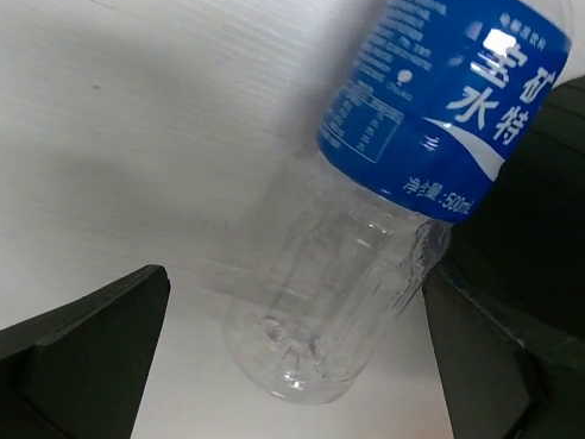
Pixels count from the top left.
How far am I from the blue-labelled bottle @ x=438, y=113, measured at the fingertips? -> 0.067 meters
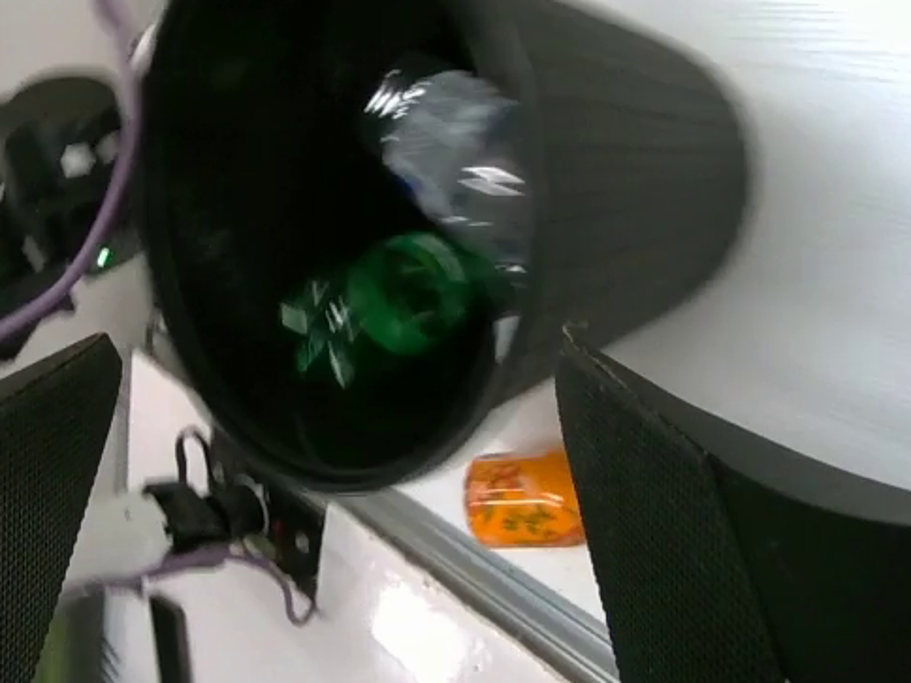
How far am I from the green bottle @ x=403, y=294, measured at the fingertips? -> 0.249 meters
